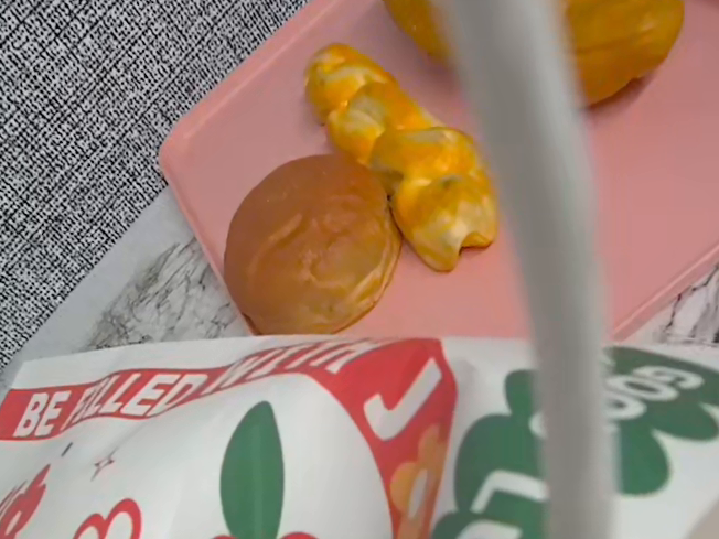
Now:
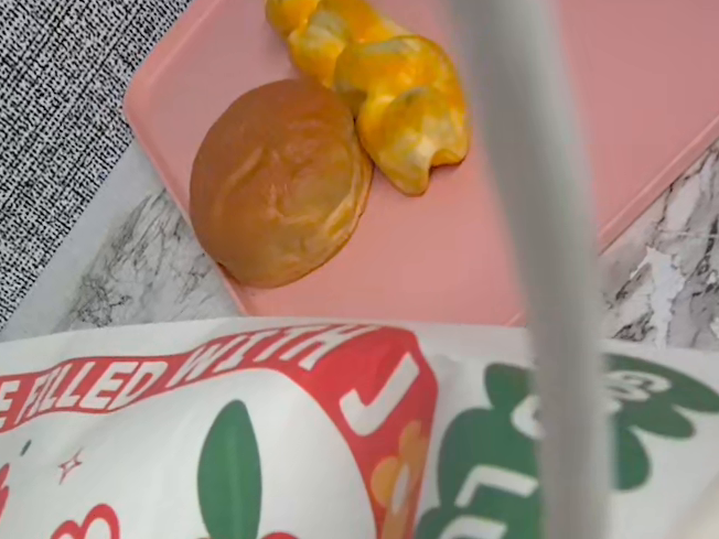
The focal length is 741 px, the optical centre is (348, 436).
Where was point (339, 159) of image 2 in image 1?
[373, 232]
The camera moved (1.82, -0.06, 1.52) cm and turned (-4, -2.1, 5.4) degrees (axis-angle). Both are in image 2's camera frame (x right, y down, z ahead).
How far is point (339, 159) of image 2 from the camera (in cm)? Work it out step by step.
Same point in image 1: (373, 232)
Lens distortion: small, but non-square pixels can throw off triangulation
Depth by eye ≈ 32.7 cm
